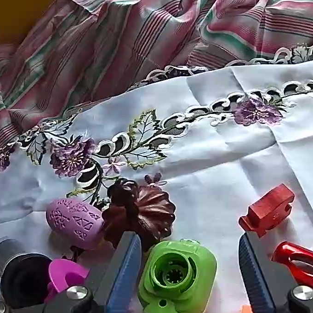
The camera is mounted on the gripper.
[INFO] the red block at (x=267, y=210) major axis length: 2 inches
